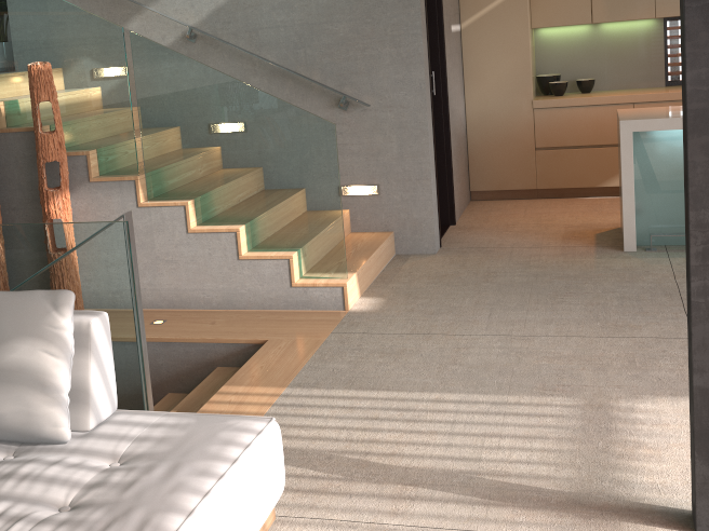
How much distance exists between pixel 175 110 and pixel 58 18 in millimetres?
970

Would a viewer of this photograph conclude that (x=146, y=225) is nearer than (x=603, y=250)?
Yes

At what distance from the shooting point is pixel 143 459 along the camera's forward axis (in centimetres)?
297

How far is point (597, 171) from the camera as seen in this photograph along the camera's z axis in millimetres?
8588

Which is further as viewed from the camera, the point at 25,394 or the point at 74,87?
the point at 74,87

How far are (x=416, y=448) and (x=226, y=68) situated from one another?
4.03m

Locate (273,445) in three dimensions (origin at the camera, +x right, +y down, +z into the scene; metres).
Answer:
(-0.27, 0.59, 3.20)

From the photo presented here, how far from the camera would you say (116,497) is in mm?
2699

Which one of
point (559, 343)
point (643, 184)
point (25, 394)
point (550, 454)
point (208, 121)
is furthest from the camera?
point (643, 184)

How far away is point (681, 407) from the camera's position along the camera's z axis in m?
4.09

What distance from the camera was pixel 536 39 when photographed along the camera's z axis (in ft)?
29.6

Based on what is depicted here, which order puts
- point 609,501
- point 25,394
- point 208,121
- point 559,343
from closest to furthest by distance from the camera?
1. point 25,394
2. point 609,501
3. point 559,343
4. point 208,121

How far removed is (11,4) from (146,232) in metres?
1.71

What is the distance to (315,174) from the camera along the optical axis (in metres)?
5.68

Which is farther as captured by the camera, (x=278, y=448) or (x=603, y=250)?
(x=603, y=250)

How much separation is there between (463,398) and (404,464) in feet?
2.24

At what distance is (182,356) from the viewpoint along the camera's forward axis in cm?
547

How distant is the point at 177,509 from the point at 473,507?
1176 millimetres

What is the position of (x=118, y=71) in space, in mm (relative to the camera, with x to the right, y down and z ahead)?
(-1474, -1209, 5808)

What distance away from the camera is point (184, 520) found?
256 cm

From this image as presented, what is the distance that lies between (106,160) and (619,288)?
325cm

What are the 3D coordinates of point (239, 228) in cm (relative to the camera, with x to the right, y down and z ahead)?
(-70, -23, 578)

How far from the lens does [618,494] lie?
3.41 metres
